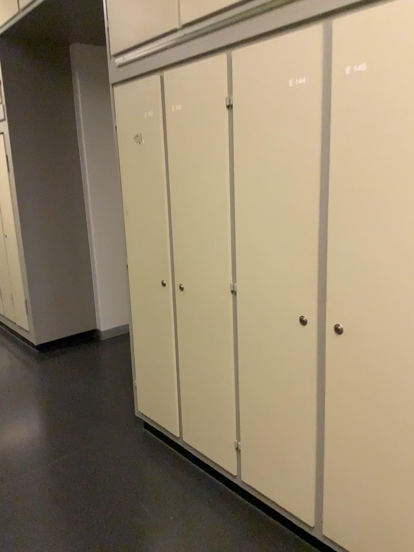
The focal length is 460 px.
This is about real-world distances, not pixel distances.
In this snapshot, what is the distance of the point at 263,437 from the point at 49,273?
8.35ft

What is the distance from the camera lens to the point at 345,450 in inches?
59.4

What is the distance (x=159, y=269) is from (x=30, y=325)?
2.04 meters

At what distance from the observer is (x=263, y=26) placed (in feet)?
4.83

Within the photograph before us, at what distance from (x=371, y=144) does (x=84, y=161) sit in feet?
9.87

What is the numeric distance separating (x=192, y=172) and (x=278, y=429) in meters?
1.06

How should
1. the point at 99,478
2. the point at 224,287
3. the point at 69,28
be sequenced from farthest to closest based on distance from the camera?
the point at 69,28
the point at 99,478
the point at 224,287

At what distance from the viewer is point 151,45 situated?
192 cm

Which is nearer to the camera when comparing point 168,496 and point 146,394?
point 168,496

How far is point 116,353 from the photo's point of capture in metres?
3.66

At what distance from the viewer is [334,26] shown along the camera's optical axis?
4.21 ft

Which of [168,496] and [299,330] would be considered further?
[168,496]

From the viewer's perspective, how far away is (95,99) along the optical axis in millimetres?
3760

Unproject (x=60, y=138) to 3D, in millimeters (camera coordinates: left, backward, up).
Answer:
(1165, -3668, 1055)

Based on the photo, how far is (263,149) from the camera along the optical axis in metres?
1.55

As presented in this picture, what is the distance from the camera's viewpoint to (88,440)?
8.17 ft

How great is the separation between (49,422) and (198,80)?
2.06 metres

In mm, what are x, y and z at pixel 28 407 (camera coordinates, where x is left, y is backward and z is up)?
(1109, -2857, -857)

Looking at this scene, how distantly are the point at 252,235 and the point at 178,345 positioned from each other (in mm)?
750

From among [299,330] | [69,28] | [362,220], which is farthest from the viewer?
[69,28]

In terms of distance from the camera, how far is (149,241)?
2.17 m

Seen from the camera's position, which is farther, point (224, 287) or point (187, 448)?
point (187, 448)

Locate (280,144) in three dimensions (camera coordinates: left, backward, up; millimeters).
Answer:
(-242, -1497, 409)
